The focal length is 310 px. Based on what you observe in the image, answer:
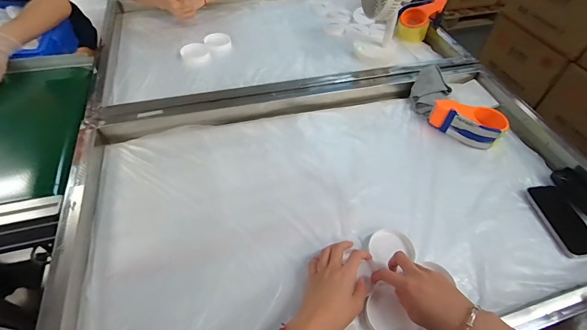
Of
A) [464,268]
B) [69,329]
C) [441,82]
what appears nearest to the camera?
[69,329]

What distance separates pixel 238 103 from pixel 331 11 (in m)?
0.604

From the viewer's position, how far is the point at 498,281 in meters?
0.493

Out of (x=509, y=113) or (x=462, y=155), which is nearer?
(x=462, y=155)

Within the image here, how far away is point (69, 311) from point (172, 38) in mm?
786

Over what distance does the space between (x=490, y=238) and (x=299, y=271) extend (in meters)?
0.352

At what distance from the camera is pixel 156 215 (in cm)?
56.8

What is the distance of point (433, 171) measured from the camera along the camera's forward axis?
0.629 m

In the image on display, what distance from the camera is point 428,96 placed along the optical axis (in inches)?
30.08

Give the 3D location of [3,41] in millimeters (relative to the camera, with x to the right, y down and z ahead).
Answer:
(-656, -279, 740)

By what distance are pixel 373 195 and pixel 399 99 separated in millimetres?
335

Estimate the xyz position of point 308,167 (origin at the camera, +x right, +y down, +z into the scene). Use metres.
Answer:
(0.032, 0.005, 0.638)

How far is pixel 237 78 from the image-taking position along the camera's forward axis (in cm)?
84.4

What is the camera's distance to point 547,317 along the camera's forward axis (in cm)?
43.2

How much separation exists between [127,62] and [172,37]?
6.63 inches

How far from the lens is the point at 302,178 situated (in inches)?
24.33

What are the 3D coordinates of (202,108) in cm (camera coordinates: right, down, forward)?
(-20.3, -12.6, 70.9)

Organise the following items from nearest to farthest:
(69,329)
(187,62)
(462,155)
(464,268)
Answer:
(69,329)
(464,268)
(462,155)
(187,62)

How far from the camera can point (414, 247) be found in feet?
1.767

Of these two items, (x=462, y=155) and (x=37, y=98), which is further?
(x=37, y=98)

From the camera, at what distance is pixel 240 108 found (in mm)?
713

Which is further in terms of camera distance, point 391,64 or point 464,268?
point 391,64

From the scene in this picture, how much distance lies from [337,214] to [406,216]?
0.131 metres
